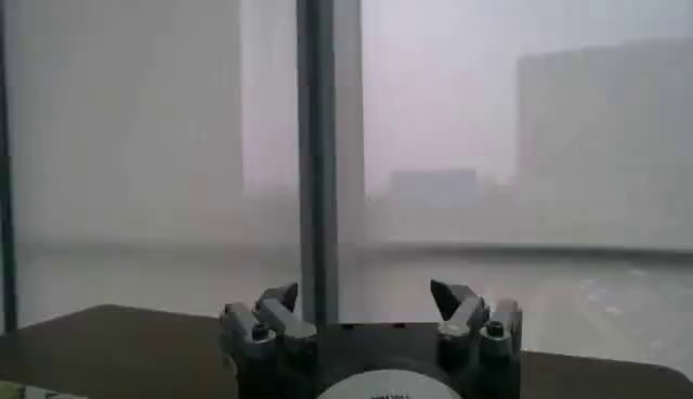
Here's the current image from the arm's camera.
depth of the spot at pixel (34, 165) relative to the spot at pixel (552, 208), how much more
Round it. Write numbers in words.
forty-two centimetres
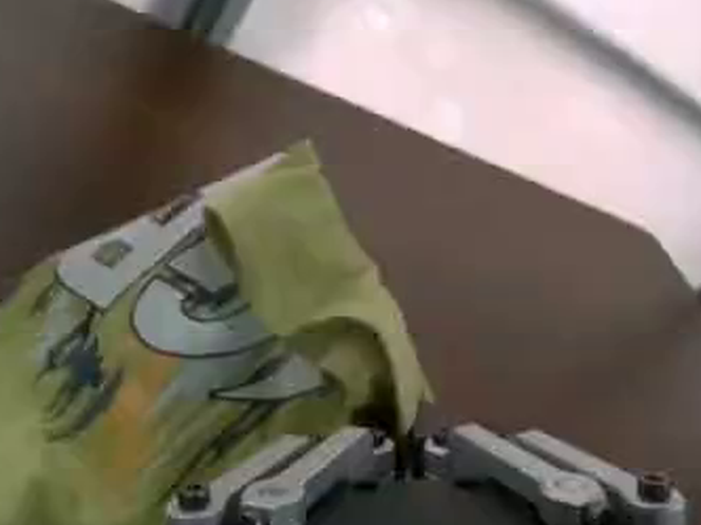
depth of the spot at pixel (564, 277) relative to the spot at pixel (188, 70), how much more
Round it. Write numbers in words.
twelve centimetres
